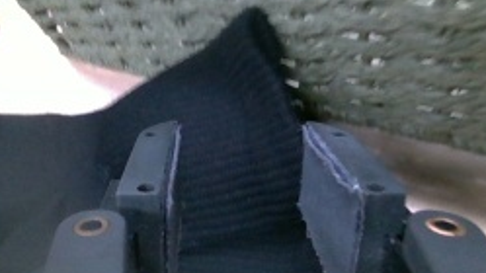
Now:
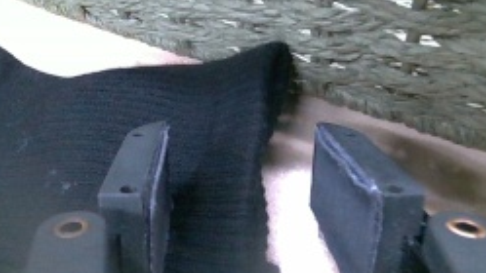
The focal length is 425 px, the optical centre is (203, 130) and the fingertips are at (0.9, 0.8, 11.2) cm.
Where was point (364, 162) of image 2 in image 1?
[348, 161]
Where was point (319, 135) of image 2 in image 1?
[307, 135]
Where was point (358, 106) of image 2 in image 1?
[341, 118]
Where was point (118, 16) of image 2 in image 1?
[150, 64]
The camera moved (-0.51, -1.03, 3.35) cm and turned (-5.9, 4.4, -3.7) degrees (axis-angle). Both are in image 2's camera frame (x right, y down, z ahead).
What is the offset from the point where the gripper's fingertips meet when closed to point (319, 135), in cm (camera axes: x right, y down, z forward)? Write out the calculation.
Same point in image 1: (307, 135)
Lens distortion: small
Without the rotation = (307, 135) rotated by (5.9, -4.4, 3.7) degrees = (274, 97)
Shift in x = 274 − 319 = -45 px
Pixels from centre = 274 − 203 = 71 px
Depth = (focal length × move right − pixels from centre × move ahead) / shift = (425 × (-0.51) − 71 × 3.35) / (-45) = (-216.75 − 237.85) / (-45) = -454.6 / (-45) = 10.1 cm
Right of the camera = (x − centre x) × depth / focal length = (319 − 203) × 10.1 / 425 = 2.8 cm
Down from the camera = (y − centre y) × depth / focal length = (135 − 130) × 10.1 / 425 = 0.1 cm
Offset = (right, down, depth) − fingertips = (2.8, 0.1, 10.1) − (0.9, 0.8, 11.2) = (1.9, -0.7, -1.1) cm
Is that point where the fingertips would close? maybe
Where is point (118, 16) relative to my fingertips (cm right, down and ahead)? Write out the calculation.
Same point in image 1: (150, 64)
Lens distortion: small
Without the rotation = (150, 64) rotated by (5.9, -4.4, 3.7) degrees = (121, 13)
Shift in x = 121 − 118 = 3 px, too small to triangulate
Depth ≈ 16.6 cm
Right of the camera = (x − centre x) × depth / focal length = (118 − 203) × 16.6 / 425 = -3.3 cm
Down from the camera = (y − centre y) × depth / focal length = (16 − 130) × 16.6 / 425 = -4.5 cm
Offset = (right, down, depth) − fingertips = (-3.3, -4.5, 16.6) − (0.9, 0.8, 11.2) = (-4.2, -5.3, 5.4) cm
Is that point where the fingertips would close? no
